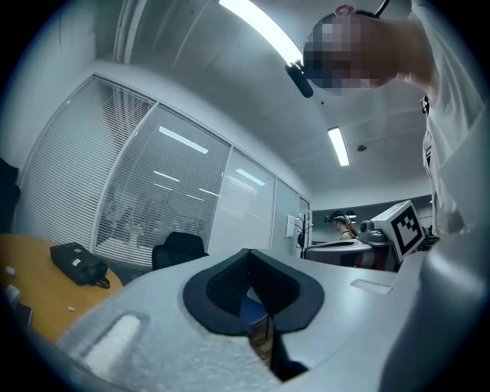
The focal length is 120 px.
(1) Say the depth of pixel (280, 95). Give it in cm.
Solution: 170.7 cm.
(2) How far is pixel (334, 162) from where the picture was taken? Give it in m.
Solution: 2.664 m.
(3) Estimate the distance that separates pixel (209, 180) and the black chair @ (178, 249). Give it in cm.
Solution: 80.9 cm.
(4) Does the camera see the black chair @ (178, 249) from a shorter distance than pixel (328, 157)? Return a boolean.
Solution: True
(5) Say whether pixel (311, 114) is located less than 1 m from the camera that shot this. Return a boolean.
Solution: False
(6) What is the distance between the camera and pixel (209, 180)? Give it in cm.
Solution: 133.0 cm.
